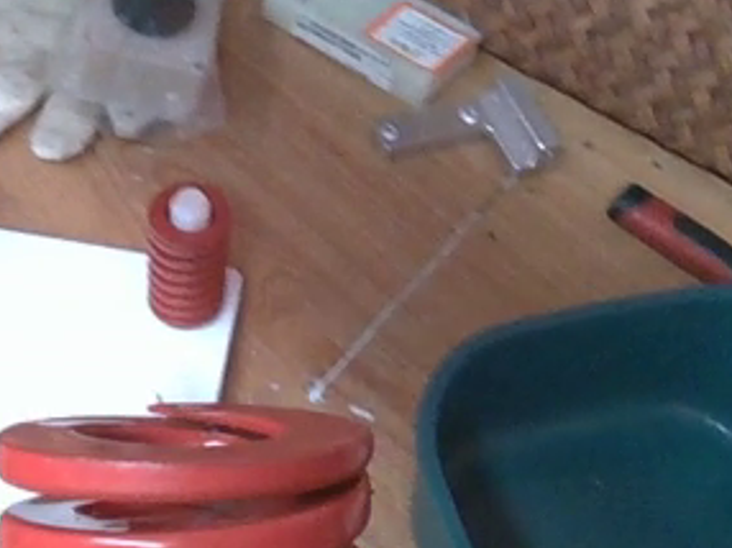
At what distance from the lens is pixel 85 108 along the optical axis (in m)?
0.45

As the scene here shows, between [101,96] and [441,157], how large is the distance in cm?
15.6

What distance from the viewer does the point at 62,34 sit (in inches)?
16.73

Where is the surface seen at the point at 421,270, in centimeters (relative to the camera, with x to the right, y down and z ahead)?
(2.2, -0.1, 43.3)

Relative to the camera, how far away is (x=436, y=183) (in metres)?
0.46

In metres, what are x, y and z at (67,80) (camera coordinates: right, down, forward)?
(-0.132, -0.086, 0.435)

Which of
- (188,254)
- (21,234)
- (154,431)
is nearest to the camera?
(154,431)

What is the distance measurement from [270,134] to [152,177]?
61 mm

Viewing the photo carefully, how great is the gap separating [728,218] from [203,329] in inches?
9.62

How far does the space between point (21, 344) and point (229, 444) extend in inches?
12.00

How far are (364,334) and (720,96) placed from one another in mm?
181

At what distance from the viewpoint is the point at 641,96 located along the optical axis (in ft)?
1.56

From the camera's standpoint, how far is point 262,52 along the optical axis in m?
0.50

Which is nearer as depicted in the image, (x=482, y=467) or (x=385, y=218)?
(x=482, y=467)

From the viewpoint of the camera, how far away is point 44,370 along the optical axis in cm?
35.4

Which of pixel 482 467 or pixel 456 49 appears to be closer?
pixel 482 467

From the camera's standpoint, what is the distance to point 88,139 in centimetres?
43.7

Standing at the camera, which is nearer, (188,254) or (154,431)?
(154,431)

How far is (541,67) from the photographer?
49.6 cm

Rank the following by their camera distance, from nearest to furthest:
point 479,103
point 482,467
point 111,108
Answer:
point 482,467 < point 111,108 < point 479,103

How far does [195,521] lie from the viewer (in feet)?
0.24

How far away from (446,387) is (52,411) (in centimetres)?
14.0

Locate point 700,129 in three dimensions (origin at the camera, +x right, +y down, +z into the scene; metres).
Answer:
(0.141, -0.061, 0.468)
